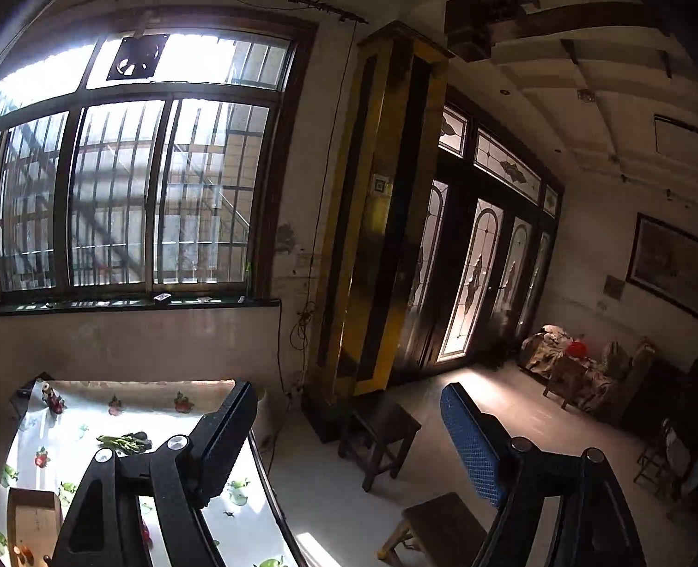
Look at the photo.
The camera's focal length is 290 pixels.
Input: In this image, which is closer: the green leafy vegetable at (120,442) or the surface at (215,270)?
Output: The green leafy vegetable at (120,442), I think.
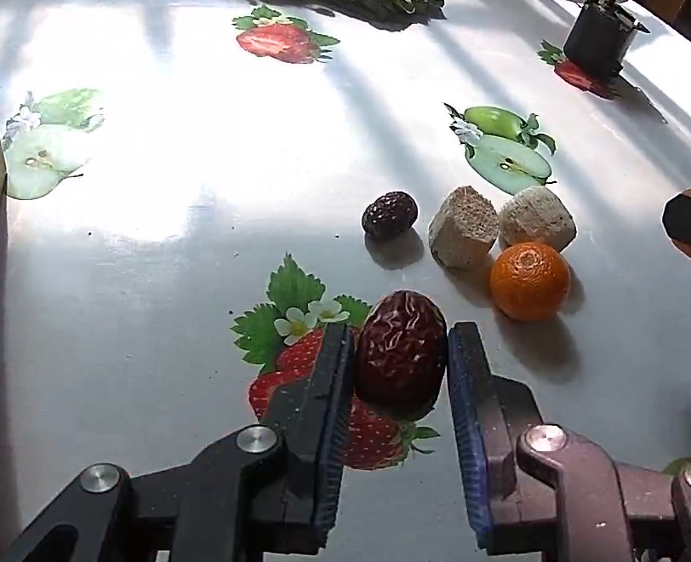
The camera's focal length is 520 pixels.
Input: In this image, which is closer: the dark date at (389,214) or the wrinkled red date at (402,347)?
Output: The wrinkled red date, I think.
